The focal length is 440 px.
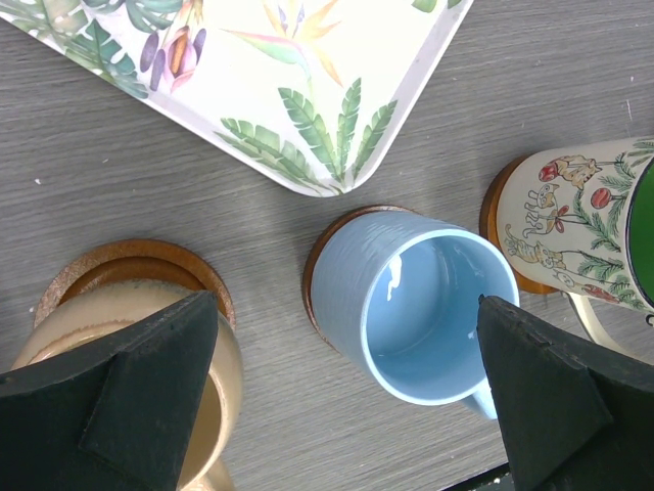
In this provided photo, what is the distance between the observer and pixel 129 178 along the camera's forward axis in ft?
0.870

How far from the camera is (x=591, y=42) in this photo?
1.088 ft

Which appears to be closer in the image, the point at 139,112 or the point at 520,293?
the point at 139,112

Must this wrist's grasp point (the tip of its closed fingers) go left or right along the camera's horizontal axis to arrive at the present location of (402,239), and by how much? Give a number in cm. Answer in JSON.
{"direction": "right", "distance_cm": 3.0}

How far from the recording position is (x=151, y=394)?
0.103 meters

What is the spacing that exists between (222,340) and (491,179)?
0.742ft

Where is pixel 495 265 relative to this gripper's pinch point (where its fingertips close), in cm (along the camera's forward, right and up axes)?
(7.9, 8.2, 0.8)

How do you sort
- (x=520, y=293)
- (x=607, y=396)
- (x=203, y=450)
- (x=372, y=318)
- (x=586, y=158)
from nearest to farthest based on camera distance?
(x=607, y=396) → (x=203, y=450) → (x=586, y=158) → (x=372, y=318) → (x=520, y=293)

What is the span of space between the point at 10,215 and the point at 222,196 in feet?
0.374

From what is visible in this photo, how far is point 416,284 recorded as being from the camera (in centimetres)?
30.3

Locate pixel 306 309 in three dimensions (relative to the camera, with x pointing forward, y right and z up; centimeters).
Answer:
(30.0, -1.4, -4.3)

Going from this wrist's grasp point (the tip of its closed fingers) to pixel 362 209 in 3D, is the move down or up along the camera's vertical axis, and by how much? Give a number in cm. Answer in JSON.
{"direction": "up", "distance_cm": 4.3}

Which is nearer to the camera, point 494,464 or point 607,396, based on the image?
point 607,396

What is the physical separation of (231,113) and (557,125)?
0.804ft

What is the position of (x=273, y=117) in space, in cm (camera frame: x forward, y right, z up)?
(27.6, -3.3, 7.9)

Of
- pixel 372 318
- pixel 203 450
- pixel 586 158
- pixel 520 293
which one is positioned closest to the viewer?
pixel 203 450

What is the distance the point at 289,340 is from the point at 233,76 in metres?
0.171

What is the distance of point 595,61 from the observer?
0.335 meters

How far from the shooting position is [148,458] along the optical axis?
101mm

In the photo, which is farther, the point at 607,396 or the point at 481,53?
the point at 481,53

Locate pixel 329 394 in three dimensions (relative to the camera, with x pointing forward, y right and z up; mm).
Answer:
(311, 2, -105)

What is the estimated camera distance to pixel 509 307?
12.1cm

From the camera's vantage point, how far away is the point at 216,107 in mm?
267

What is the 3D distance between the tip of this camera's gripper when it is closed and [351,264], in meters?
0.087

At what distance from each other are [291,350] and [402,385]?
9.6cm

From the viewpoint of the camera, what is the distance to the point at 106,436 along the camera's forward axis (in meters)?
0.085
